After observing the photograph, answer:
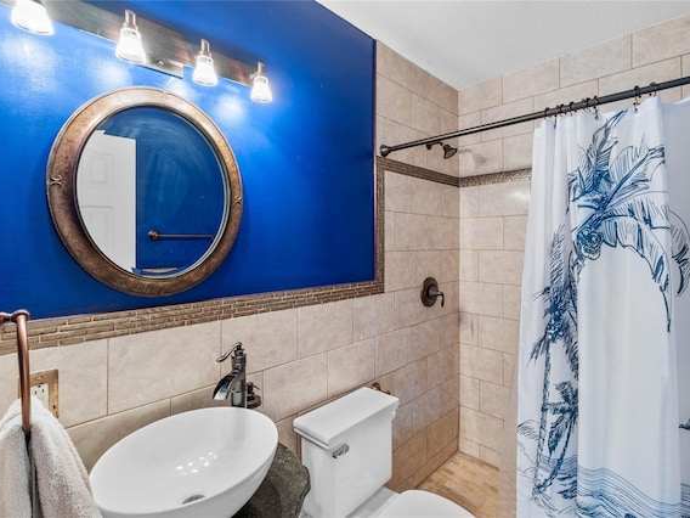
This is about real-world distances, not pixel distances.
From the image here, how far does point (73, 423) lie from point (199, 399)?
360 mm

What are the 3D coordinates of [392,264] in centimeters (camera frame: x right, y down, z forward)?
(28, 3, 200)

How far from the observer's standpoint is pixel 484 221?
2.42 m

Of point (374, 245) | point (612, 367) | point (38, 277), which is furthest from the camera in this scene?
point (374, 245)

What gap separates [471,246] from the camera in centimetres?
248

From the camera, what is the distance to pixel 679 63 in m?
1.74

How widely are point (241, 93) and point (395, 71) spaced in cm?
108

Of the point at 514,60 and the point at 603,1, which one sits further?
the point at 514,60

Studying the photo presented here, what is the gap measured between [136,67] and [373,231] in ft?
4.05

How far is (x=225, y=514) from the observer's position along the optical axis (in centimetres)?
84

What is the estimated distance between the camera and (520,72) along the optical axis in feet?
7.44

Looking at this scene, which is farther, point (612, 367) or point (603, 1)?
point (603, 1)

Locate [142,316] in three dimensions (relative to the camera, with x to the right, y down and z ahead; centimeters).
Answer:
(-66, 19, 113)

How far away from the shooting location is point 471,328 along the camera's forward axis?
2.48 m

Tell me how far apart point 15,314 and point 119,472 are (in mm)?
588

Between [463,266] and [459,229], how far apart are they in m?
0.28

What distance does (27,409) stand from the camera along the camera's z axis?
559 millimetres

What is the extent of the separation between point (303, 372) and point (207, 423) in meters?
0.48

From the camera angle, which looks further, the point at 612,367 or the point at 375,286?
the point at 375,286

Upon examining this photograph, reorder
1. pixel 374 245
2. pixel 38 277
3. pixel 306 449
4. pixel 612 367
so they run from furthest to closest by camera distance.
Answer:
pixel 374 245 > pixel 306 449 > pixel 612 367 > pixel 38 277

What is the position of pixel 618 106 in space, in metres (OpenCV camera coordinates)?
(1.55, -0.86, 1.90)

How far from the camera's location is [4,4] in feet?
3.03

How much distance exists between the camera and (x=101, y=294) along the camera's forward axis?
3.50 ft
